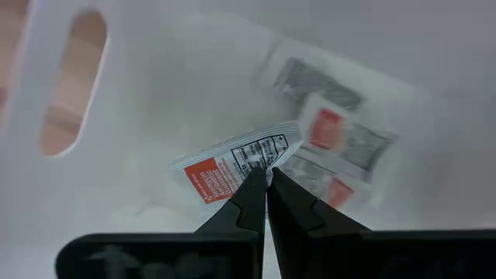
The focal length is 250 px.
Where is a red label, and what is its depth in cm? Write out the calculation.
Pixel: (326, 130)
Opposite edges: (324, 148), (330, 111)
Size in the image = sqrt((330 - 324)^2 + (148 - 111)^2) = 37 px
Actual size: about 2.3 cm
Depth = focal length * actual size / size in the image = 250 * 2.3 / 37 = 15.5 cm
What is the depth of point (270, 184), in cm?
9.0
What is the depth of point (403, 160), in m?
0.16
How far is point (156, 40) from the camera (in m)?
0.16
